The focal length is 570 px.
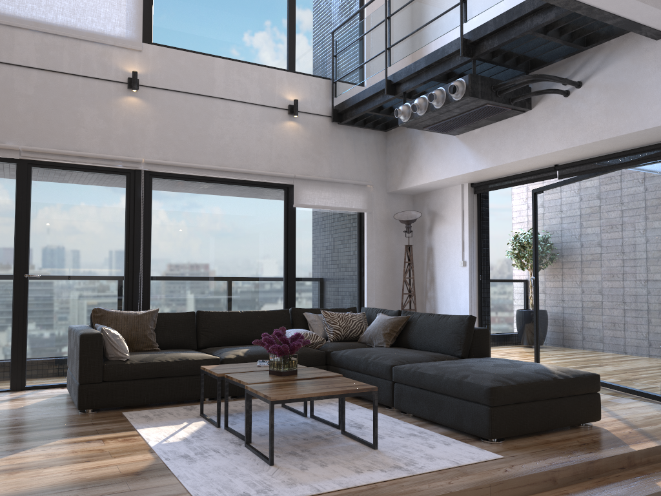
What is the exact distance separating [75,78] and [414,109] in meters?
3.14

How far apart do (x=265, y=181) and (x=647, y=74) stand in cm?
366

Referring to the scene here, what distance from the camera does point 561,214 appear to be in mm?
6058

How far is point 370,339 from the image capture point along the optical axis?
535 centimetres

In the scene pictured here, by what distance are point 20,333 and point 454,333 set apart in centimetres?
376

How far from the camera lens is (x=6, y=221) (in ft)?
16.5

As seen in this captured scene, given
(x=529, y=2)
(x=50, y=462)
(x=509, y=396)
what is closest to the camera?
(x=50, y=462)

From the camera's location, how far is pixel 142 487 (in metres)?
2.64

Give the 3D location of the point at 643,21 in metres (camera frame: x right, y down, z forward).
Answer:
(2.06, -1.55, 3.76)

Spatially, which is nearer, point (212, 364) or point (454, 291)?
point (212, 364)

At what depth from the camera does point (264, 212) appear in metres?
6.25

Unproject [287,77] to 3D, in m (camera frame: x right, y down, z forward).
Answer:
(-0.48, -1.99, 6.36)

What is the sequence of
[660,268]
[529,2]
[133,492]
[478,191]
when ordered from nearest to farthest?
1. [133,492]
2. [529,2]
3. [660,268]
4. [478,191]

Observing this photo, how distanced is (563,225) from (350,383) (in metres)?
3.71

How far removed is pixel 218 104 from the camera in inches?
235

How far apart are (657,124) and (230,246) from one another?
4.01 metres

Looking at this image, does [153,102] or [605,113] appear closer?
[605,113]

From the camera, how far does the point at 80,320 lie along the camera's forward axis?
17.4ft

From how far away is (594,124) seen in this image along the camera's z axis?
4465 millimetres

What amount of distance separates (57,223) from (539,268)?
16.5 feet

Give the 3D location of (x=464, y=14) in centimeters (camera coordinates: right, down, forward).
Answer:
(110, -199, 470)

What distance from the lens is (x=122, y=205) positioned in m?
5.54

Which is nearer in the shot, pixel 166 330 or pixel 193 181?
pixel 166 330
